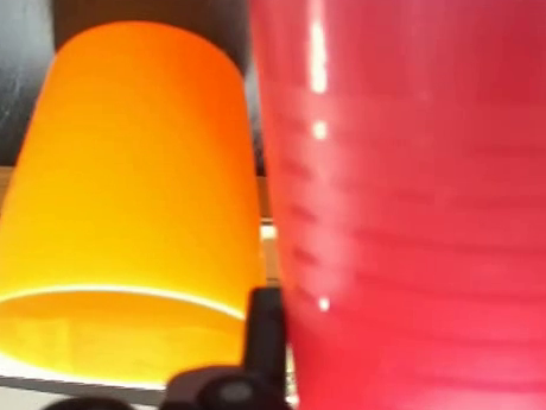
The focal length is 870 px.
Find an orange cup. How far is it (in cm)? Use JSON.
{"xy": [121, 275], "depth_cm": 19.8}
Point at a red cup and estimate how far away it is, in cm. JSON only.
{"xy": [501, 93], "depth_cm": 10.0}
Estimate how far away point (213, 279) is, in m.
0.209
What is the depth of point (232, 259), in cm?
21.7
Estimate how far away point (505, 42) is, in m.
0.097
